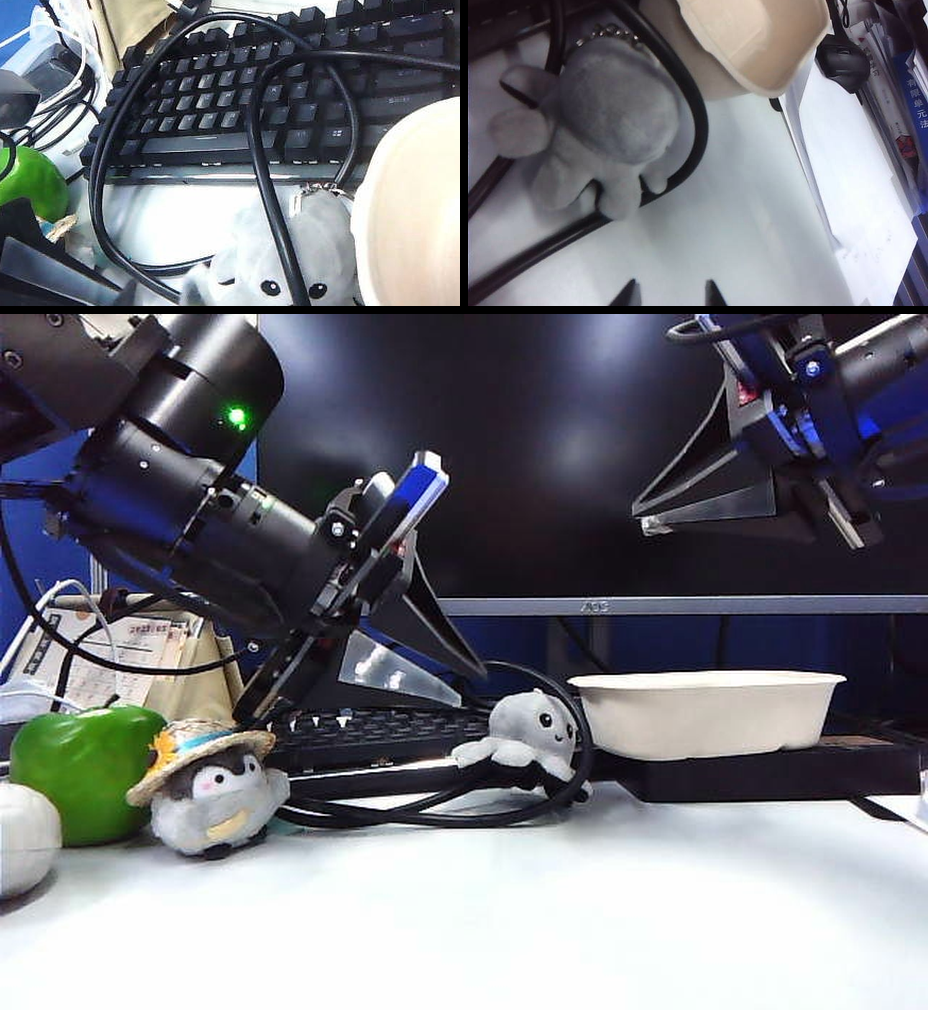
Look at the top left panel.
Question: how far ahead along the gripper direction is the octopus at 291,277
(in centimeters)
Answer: ~7.4 cm.

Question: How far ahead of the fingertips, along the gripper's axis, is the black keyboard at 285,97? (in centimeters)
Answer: ~21.6 cm.

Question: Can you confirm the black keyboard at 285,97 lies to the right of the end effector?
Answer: Yes.

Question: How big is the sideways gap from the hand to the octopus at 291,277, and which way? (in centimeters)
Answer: Right 4.4 cm.

